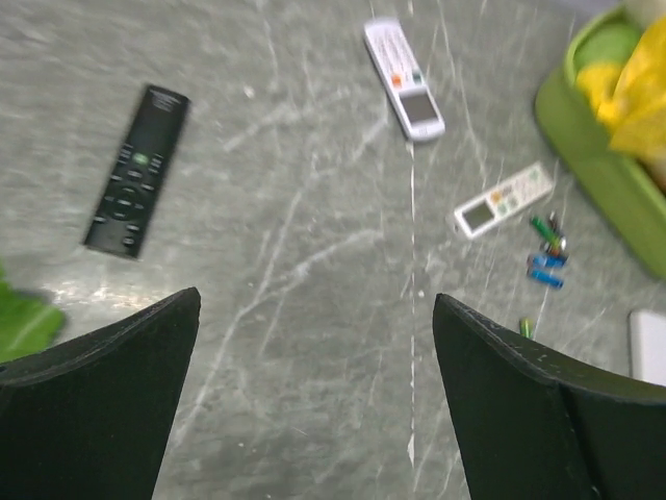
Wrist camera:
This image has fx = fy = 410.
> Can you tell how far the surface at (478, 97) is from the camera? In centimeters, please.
49.6
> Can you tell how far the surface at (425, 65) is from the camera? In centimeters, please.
48.1
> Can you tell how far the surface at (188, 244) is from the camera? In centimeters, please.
33.9
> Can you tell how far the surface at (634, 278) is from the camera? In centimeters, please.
50.2
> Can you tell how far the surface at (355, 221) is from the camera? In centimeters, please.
39.5
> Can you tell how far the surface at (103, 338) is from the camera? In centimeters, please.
9.7
